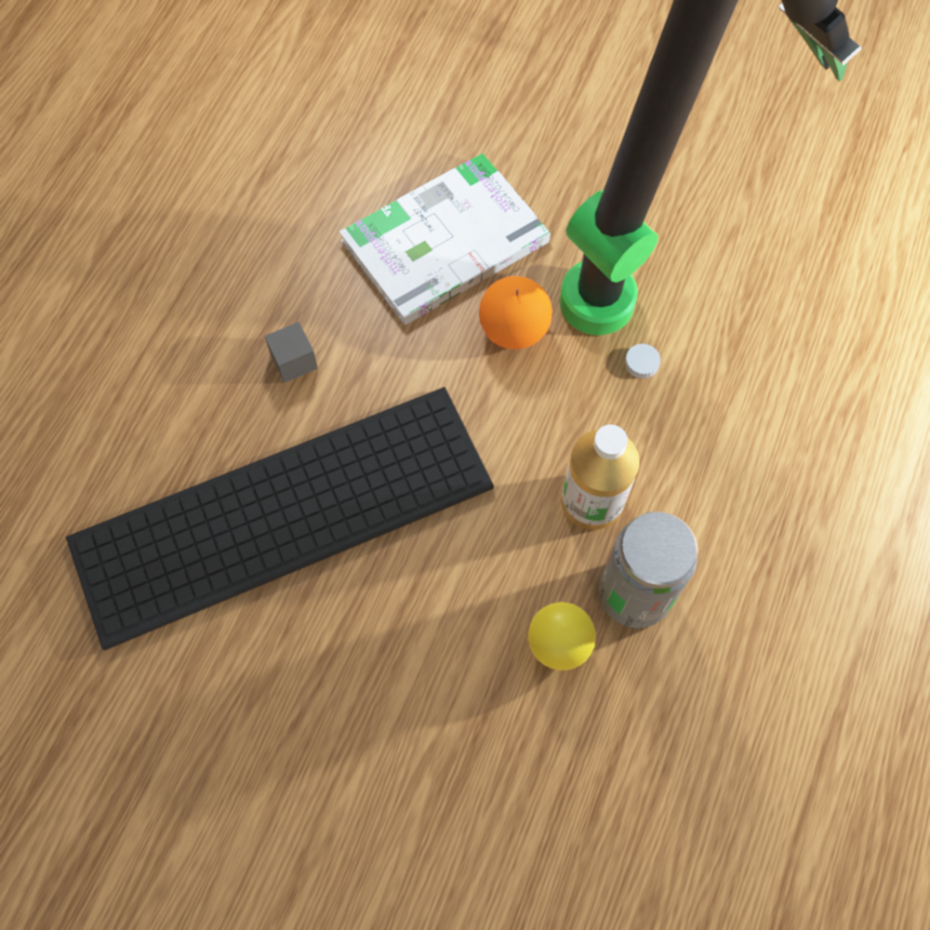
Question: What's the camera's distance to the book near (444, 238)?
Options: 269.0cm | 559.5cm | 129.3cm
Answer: 129.3cm

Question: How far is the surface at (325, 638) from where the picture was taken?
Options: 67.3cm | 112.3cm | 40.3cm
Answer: 112.3cm

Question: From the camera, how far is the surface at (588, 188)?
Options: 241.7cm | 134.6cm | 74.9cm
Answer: 134.6cm

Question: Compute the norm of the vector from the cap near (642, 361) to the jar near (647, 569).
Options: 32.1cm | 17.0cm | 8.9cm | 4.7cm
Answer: 32.1cm

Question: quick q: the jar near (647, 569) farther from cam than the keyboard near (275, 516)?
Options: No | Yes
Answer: No

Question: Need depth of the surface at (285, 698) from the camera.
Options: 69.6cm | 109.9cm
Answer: 109.9cm

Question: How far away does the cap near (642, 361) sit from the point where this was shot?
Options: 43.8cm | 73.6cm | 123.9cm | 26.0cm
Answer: 123.9cm

